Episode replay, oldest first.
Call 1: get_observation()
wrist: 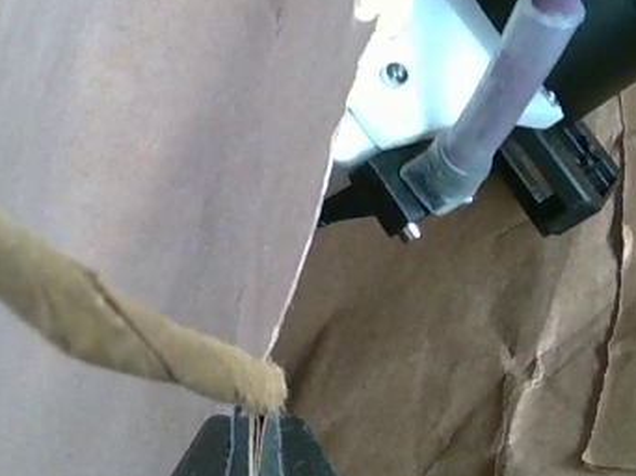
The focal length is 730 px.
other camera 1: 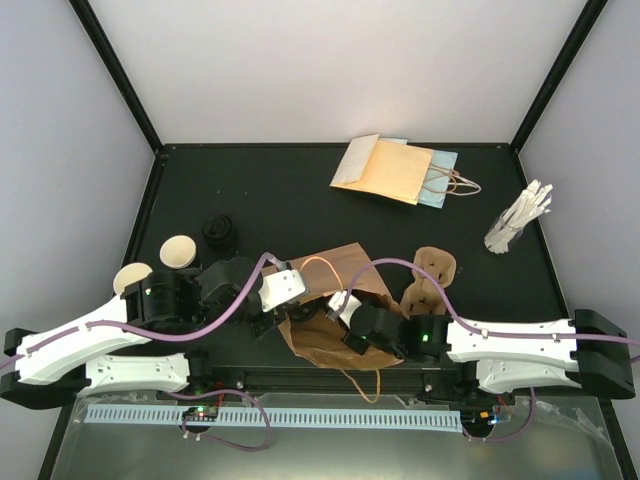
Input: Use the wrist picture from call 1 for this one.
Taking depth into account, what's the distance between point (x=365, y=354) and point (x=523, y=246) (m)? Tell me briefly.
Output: Best guess: 0.073 m.
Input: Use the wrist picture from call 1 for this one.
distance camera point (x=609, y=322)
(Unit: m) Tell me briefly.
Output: Close to 0.267 m.
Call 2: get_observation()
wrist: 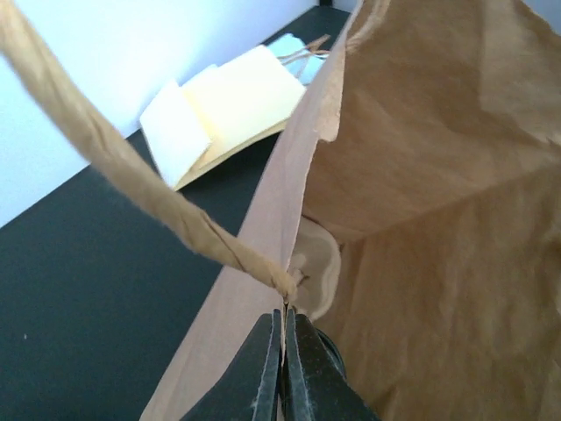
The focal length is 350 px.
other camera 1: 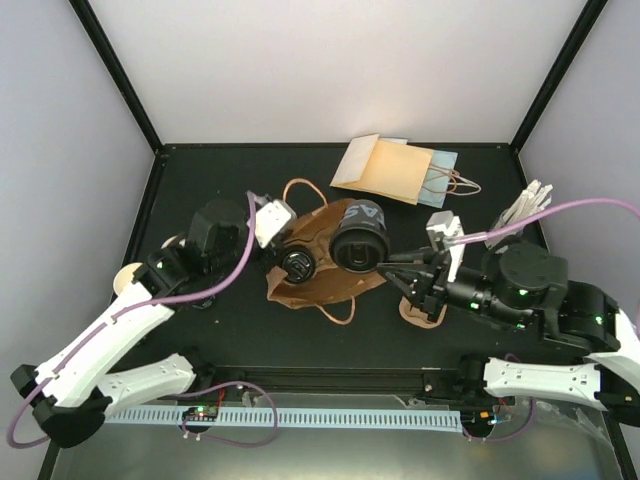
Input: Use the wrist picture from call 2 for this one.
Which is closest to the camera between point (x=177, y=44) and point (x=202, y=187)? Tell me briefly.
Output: I'd say point (x=202, y=187).
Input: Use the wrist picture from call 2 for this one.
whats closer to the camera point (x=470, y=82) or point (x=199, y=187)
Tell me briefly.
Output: Point (x=470, y=82), by the look of it.
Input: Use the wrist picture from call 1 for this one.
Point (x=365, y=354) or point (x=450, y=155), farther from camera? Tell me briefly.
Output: That would be point (x=365, y=354).
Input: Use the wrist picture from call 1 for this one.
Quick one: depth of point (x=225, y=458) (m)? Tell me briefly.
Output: The camera is 0.077 m from point (x=225, y=458).
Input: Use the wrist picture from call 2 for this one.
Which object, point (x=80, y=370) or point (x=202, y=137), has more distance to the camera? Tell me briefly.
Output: Point (x=202, y=137), it's more distant.
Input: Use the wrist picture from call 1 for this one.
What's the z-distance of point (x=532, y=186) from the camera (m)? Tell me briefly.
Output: It's about 0.195 m away.
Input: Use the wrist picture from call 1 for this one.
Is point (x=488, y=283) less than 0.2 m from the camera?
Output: No
